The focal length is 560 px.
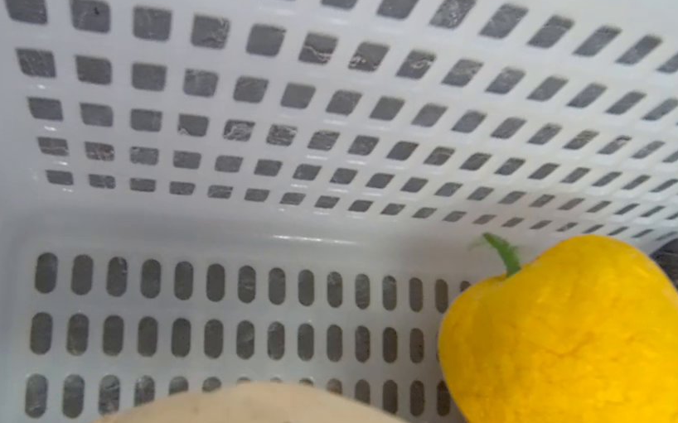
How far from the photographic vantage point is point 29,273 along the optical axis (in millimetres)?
146

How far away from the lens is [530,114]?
134mm

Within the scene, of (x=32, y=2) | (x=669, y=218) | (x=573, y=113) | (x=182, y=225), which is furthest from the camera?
(x=669, y=218)

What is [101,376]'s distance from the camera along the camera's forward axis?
14.8 cm

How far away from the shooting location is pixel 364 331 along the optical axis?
177 mm

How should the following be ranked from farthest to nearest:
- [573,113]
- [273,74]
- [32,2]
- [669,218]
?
[669,218] > [573,113] > [273,74] > [32,2]

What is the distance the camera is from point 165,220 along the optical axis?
15.8 centimetres

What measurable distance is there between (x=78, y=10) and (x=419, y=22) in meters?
0.06

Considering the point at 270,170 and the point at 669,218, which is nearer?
the point at 270,170

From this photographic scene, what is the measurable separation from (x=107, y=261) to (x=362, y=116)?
82 mm

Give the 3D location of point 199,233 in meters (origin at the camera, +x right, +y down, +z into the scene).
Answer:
(-0.042, 0.006, 0.163)

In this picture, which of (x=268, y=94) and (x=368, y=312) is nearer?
(x=268, y=94)

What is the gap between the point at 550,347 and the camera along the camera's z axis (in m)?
0.14

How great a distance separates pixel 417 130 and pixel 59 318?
10.6 cm

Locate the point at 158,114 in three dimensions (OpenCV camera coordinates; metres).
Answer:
(-0.039, -0.019, 0.120)

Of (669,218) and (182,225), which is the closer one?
(182,225)

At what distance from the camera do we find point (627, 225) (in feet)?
0.64

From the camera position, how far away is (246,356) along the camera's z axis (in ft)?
0.53

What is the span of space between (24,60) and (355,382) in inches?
4.82

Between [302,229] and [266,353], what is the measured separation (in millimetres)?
37

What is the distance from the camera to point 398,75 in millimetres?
118

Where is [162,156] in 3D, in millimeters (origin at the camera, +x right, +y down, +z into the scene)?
(-43, -12, 134)

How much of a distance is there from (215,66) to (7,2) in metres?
0.04
